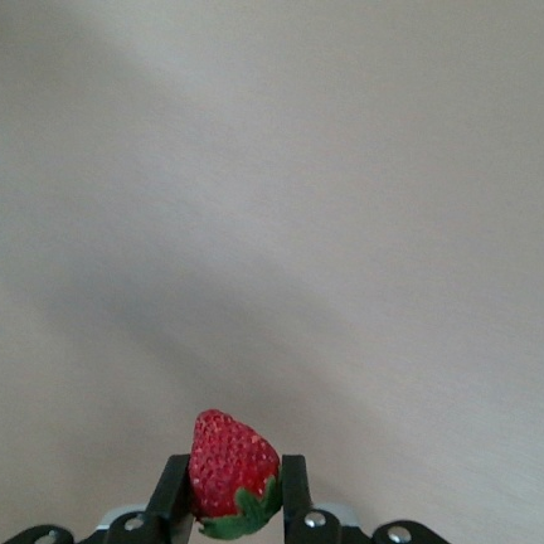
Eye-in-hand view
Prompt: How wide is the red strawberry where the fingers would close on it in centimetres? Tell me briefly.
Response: Probably around 2.6 cm.

